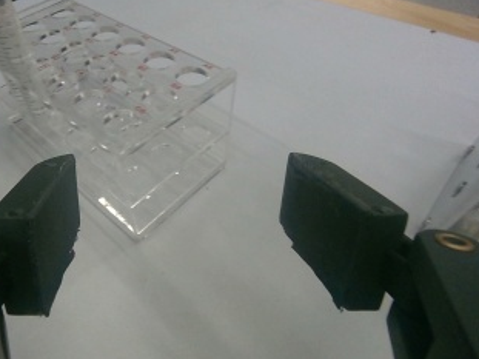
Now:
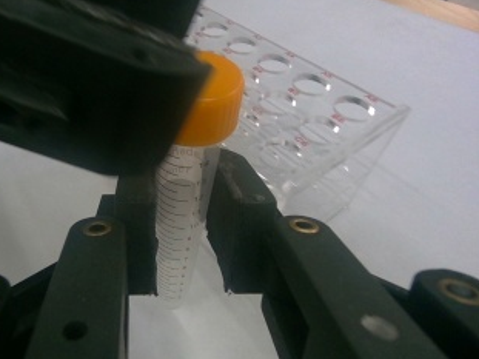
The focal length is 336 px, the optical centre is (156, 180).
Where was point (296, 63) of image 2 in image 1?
[149, 44]
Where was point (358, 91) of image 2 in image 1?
[198, 62]
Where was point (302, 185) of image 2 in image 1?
[136, 146]
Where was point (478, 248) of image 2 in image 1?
hidden
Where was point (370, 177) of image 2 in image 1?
[245, 140]
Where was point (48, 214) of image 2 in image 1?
out of view
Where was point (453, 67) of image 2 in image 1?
[319, 36]
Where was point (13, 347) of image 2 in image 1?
on the gripper
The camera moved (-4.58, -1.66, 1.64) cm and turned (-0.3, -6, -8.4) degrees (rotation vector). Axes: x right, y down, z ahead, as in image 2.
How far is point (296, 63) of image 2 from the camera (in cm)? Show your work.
Same point in image 1: (149, 44)
Lens distortion: small
With the camera's turn undone = (149, 44) rotated by (0.3, 6, 8.4) degrees = (204, 44)
Disparity in x = 204 − 296 = -92 px
Pixels from centre = 204 − 156 = 48 px
Depth = (focal length × move right − pixels from centre × move ahead) ÷ disparity = (336 × (-4.58) − 48 × 1.64) ÷ (-92) = (-1538.88 − 78.72) ÷ (-92) = -1617.6 ÷ (-92) = 17.6 cm
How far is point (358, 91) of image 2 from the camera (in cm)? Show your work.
Same point in image 1: (198, 62)
Lens distortion: small
With the camera's turn undone = (198, 62) rotated by (0.3, 6, 8.4) degrees = (252, 68)
Disparity in x = 252 − 358 = -106 px
Pixels from centre = 252 − 156 = 96 px
Depth = (focal length × move right − pixels from centre × move ahead) ÷ disparity = (336 × (-4.58) − 96 × 1.64) ÷ (-106) = (-1538.88 − 157.44) ÷ (-106) = -1696.32 ÷ (-106) = 16.0 cm
